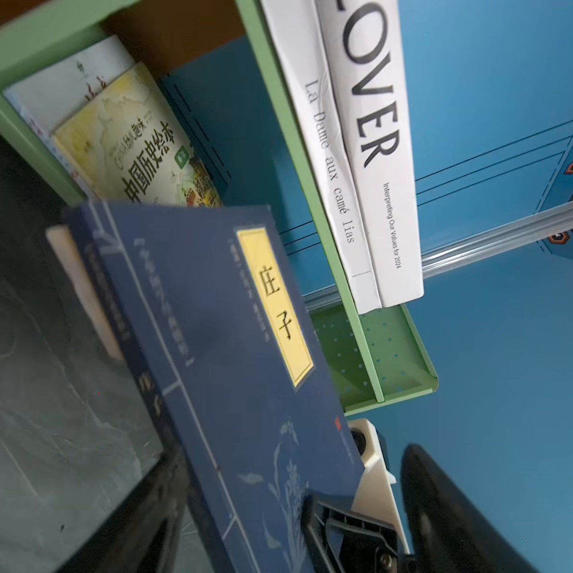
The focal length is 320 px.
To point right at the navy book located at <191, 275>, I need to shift 4cm to the left and 3cm up.
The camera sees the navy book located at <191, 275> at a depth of 13cm.
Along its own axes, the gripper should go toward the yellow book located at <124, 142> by 14cm to the left and 6cm up.
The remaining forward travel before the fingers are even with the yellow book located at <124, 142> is 23cm.
